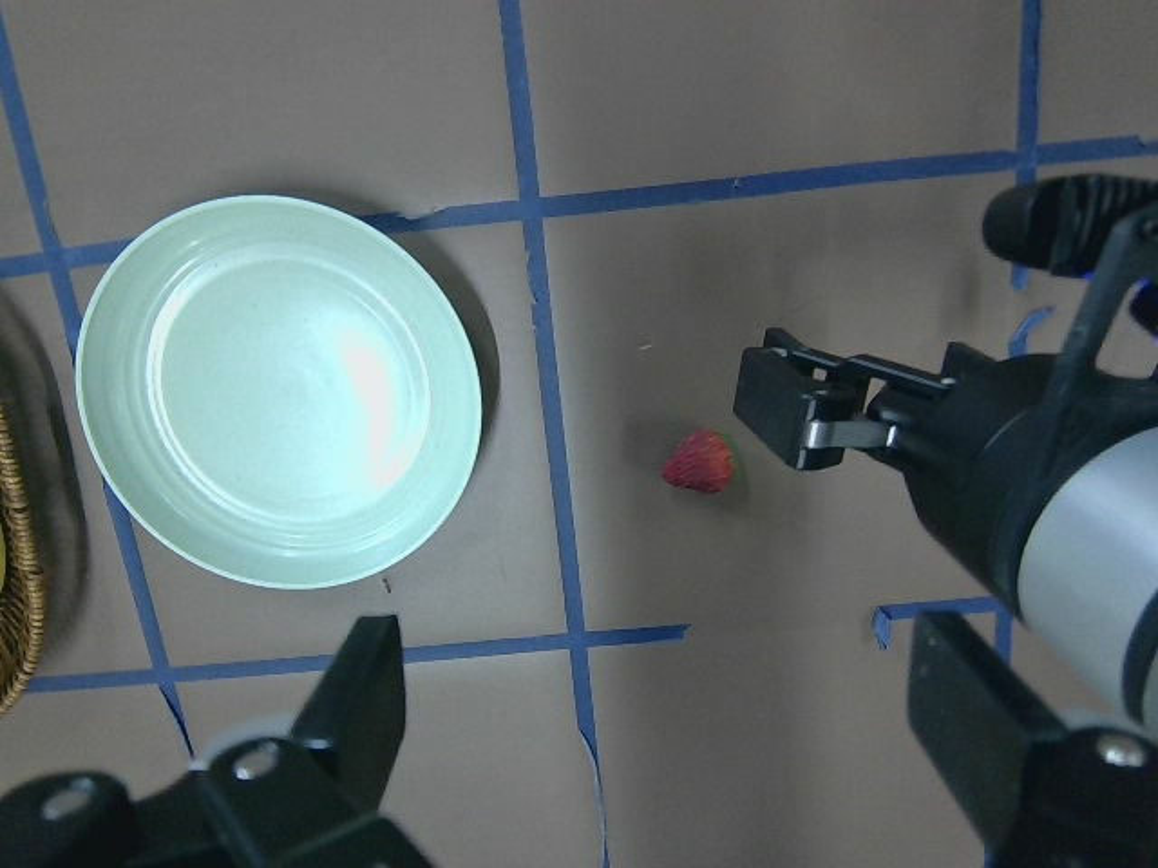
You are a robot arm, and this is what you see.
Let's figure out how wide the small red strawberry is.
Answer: 3.3 cm.
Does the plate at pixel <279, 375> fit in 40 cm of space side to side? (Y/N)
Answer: Y.
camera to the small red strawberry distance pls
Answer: 43.5 cm.
